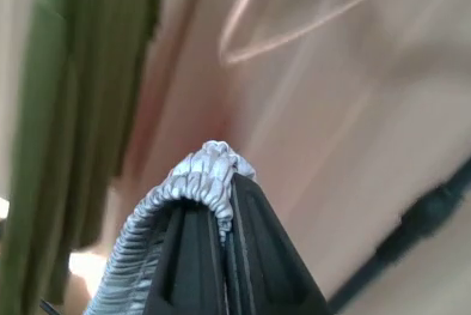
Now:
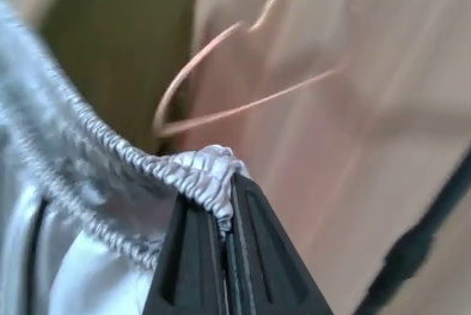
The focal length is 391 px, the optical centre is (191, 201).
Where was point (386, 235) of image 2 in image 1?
[387, 187]
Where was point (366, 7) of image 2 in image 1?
out of view
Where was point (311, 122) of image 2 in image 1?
[324, 55]
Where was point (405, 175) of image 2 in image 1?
[420, 123]
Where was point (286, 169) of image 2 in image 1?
[288, 108]
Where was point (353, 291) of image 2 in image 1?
[343, 243]
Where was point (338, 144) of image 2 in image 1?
[351, 83]
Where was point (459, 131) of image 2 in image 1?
out of view
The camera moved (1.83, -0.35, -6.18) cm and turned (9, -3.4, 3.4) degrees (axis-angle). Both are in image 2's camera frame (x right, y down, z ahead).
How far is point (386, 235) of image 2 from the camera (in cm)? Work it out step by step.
In image 1: (387, 187)
Lens distortion: small
Corrected for the turn = (387, 187) rotated by (-9, 3.4, -3.4) degrees = (419, 236)
Parallax in x = 419 − 386 = 33 px
Pixels from centre = 419 − 191 = 228 px
Depth = (focal length × move right − pixels from centre × move ahead) / parallax = (391 × 1.83 − 228 × (-6.18)) / 33 = (715.53 − (-1409.04)) / 33 = 2124.57 / 33 = 64.4 cm
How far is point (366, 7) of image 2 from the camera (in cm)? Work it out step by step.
In image 1: out of view, so can't triangulate
Estimated depth ≈ 53.1 cm
